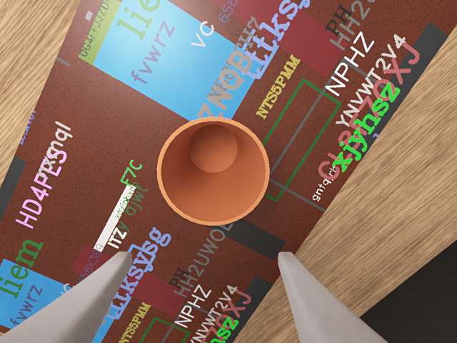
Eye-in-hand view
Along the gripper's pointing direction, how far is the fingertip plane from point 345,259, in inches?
About 8.1 in along the axis.
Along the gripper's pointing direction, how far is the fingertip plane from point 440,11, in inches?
About 8.0 in along the axis.
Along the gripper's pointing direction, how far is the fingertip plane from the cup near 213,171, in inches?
About 7.5 in along the axis.
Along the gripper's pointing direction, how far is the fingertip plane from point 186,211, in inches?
About 3.6 in along the axis.
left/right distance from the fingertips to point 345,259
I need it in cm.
Just about 16.0 cm right.
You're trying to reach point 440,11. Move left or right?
I'd say right.
